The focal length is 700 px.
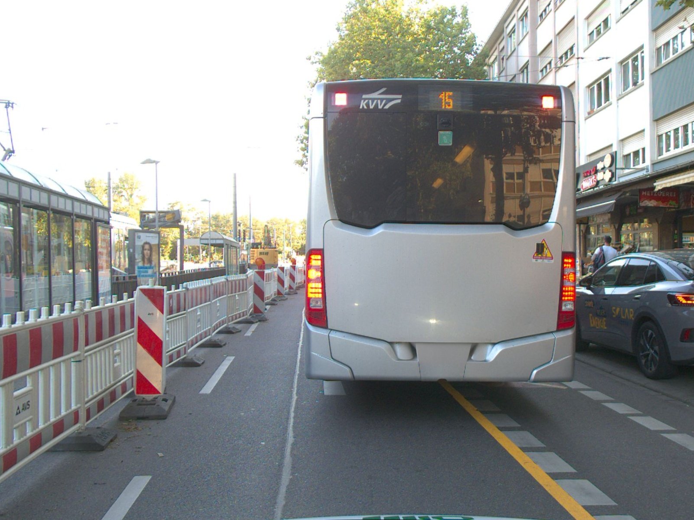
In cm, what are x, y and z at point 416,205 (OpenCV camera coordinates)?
(62, -47, 624)

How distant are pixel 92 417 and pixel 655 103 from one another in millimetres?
21041

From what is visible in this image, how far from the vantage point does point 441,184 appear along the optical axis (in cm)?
623

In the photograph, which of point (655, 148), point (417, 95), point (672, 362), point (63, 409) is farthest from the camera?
point (655, 148)

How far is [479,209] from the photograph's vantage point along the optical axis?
6234 millimetres

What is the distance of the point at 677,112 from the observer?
21.0 metres

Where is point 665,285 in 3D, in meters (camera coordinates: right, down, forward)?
(4.08, 0.32, 8.80)

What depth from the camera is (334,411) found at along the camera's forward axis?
623cm

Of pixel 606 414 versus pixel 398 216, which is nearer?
pixel 398 216

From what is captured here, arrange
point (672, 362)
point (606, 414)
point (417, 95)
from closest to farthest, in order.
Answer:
point (417, 95)
point (606, 414)
point (672, 362)

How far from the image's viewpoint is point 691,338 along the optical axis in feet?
27.0

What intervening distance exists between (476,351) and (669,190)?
16.5 metres

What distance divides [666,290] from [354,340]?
4626mm

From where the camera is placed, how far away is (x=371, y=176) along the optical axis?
631 cm

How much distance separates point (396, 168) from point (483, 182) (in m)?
0.78

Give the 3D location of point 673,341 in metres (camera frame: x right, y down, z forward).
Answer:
(4.02, 0.95, 8.43)

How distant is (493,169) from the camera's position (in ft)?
20.4

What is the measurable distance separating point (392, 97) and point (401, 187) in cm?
78

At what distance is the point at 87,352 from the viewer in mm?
5872

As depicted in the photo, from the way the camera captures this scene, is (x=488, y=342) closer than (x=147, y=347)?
Yes

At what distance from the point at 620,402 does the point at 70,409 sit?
5.52m

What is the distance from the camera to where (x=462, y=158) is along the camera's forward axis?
246 inches

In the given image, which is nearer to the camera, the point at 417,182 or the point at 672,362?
the point at 417,182
